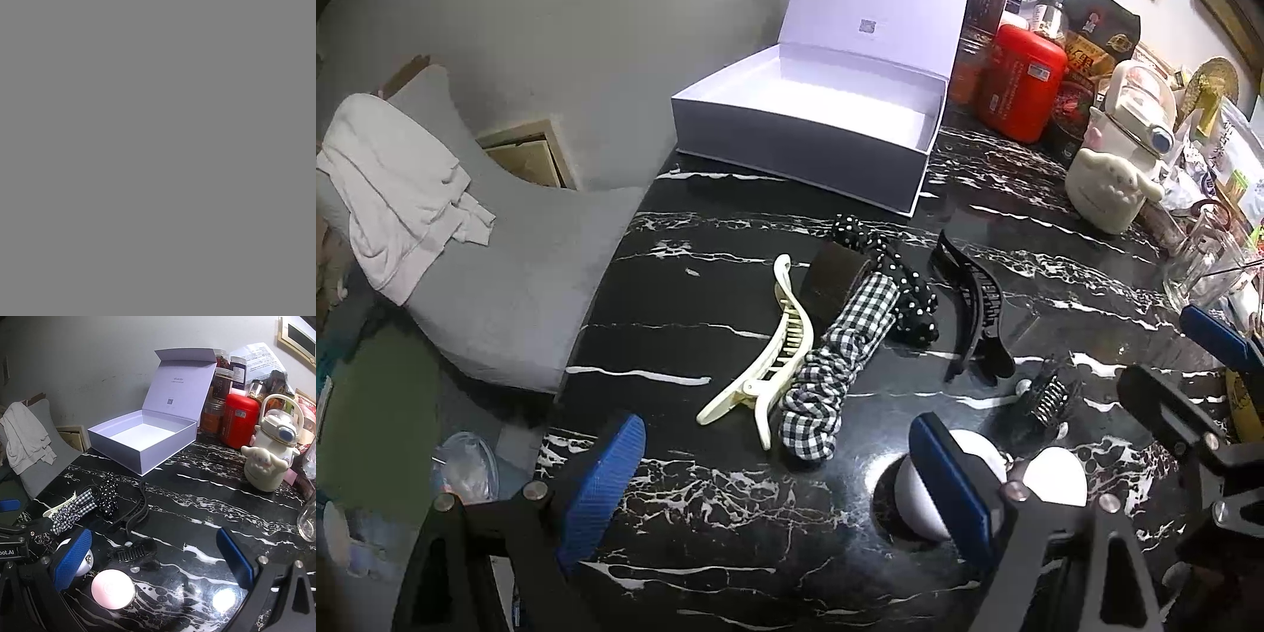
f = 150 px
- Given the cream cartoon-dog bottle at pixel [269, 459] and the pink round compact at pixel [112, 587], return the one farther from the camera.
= cream cartoon-dog bottle
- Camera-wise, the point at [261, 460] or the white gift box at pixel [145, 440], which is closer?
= point at [261, 460]
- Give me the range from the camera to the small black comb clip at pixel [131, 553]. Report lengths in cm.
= 15.9
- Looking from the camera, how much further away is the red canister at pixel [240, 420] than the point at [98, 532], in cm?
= 14.2
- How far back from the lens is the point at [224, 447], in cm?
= 40.9
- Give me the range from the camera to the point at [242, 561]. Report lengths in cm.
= 6.3
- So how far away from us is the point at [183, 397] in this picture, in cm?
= 42.0
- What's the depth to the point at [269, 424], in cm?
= 20.2
